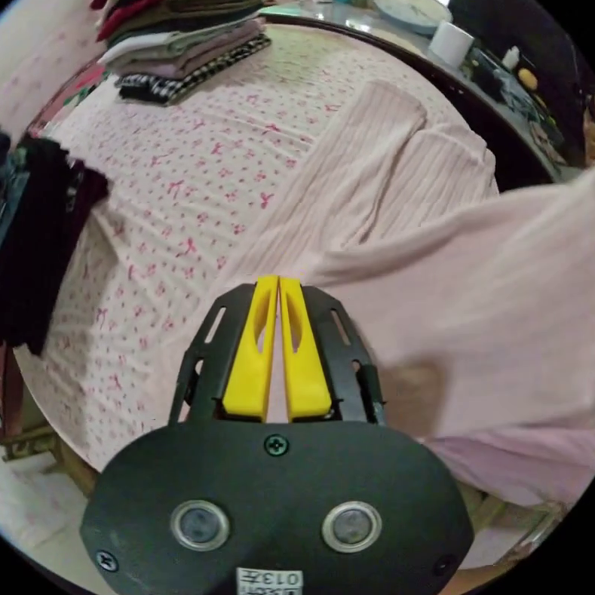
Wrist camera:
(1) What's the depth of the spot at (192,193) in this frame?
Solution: Maybe 25.4 cm.
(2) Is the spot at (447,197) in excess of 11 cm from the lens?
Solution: yep
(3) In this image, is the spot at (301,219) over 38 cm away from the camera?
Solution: nope
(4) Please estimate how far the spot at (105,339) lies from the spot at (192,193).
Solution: About 25.2 cm, straight-line.
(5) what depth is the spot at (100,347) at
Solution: The camera is 22.6 cm from the spot at (100,347).
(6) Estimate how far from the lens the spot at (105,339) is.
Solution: It's about 22.8 cm away.
